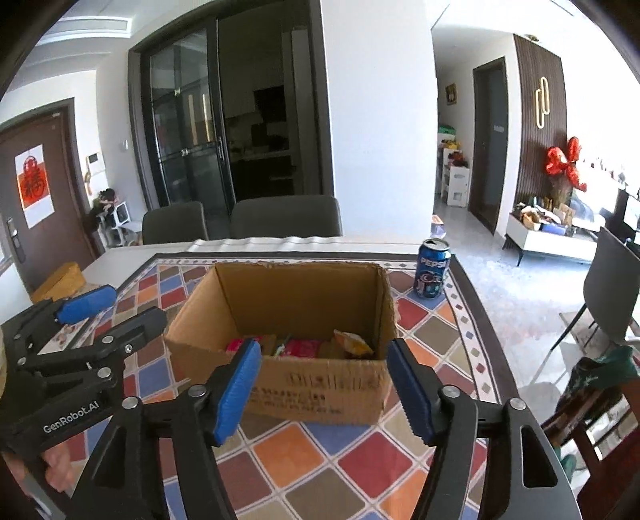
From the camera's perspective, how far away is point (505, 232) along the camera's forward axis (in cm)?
204.7

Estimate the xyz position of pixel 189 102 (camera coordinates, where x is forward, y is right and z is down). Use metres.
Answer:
(1.234, -0.957, -1.233)

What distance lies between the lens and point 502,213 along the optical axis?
2.08m

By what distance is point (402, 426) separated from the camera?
0.26 m

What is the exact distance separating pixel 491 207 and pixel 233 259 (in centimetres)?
314.7

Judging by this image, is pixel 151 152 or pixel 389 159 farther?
pixel 151 152

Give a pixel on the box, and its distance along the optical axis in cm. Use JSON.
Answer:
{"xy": [320, 393], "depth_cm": 21.5}

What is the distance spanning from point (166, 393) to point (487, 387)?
19.46 inches

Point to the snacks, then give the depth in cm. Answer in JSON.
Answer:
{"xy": [303, 347], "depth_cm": 35.7}

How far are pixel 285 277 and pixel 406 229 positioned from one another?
1.30 m

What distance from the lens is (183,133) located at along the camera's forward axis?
1.38 meters

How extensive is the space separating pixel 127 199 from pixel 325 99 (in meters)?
1.82

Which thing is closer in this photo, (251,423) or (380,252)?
(251,423)

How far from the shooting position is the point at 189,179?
5.206 ft

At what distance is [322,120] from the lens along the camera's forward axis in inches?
45.35

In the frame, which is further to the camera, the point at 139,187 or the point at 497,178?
the point at 497,178

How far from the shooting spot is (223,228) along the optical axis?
1.79m

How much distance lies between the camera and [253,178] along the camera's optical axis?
2645mm

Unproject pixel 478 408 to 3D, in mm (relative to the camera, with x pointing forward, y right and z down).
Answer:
(63, 53, 45)
